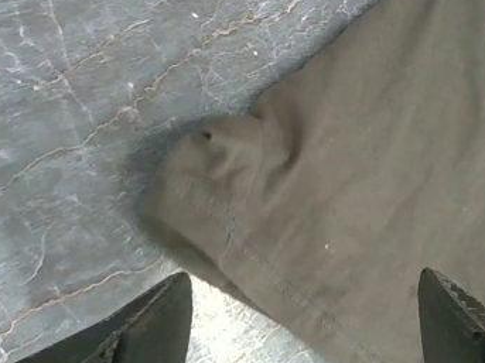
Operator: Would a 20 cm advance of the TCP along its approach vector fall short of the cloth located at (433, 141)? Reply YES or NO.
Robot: NO.
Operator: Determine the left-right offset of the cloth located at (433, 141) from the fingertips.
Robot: Right by 6.5 cm.
